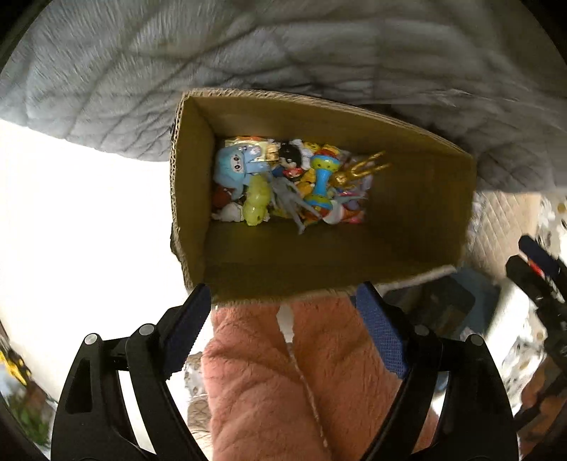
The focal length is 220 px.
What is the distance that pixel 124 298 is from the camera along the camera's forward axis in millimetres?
540

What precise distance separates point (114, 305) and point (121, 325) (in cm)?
9.0

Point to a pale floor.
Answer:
(71, 213)

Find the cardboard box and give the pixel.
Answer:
[418,220]

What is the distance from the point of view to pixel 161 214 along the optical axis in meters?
0.513

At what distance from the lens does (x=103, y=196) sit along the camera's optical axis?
44.5 centimetres

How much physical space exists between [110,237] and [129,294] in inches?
7.63

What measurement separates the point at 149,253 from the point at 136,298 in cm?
17.6

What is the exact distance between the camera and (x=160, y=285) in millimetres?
564

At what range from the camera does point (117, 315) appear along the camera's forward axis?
0.544 m

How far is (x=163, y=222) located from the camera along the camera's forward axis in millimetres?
520

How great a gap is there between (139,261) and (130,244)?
5.7cm

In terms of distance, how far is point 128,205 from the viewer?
1.565ft

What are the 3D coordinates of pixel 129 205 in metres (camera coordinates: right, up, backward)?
(-0.424, 0.067, -0.479)

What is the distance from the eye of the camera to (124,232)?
493mm

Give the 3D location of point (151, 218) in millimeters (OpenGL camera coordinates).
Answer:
(-359, 32, -508)
